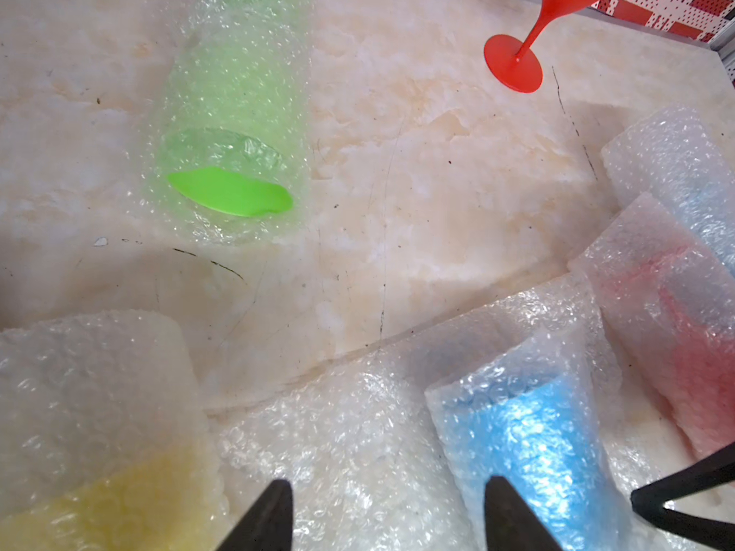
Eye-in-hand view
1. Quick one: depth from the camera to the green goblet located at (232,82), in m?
approx. 0.207 m
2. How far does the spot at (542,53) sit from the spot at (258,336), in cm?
approx. 43.7 cm
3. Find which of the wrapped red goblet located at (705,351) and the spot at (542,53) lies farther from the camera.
the spot at (542,53)
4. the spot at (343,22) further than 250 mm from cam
yep
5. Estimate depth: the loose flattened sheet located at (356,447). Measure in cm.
approx. 23.0 cm
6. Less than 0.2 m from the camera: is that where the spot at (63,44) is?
nope
